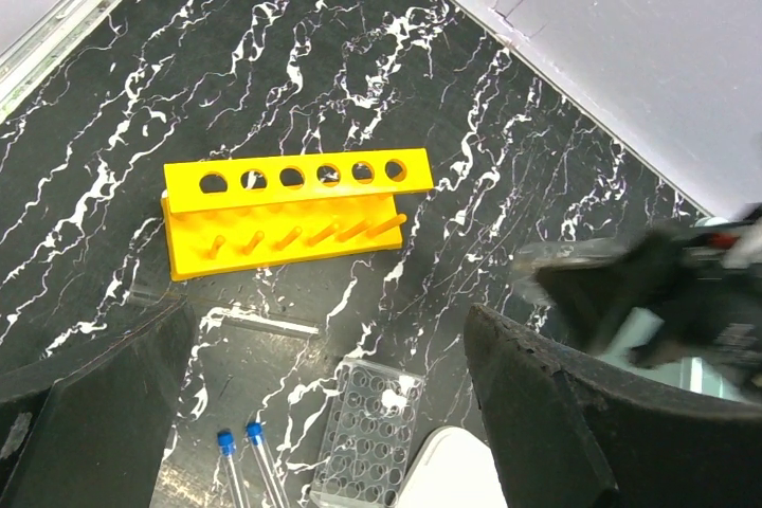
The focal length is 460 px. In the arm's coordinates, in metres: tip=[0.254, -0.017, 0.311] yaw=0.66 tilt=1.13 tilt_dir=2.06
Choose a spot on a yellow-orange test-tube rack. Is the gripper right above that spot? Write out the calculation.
Yellow-orange test-tube rack: at (236, 222)
Where the gripper would land: (222, 343)
Error right in the image ≈ 0.006 m
Error up in the image ≈ 0.111 m
Image right, in the arm's axes = (cos(yaw), sin(yaw)) = (cos(0.66), sin(0.66)) = (0.790, 0.613)
Image up, in the arm's axes = (-sin(yaw), cos(yaw)) = (-0.613, 0.790)
Move = error right × image right + error up × image up = 0.006 × (0.790, 0.613) + 0.111 × (-0.613, 0.790) = (-0.063, 0.091) m
New position = tip + move = (0.254, -0.017) + (-0.063, 0.091) = (0.191, 0.074) m
Distance to move = √((-0.063)² + 0.091²) = 0.111 m
Lined up (within 0.02 m)? 0.111 ≥ 0.02, so no
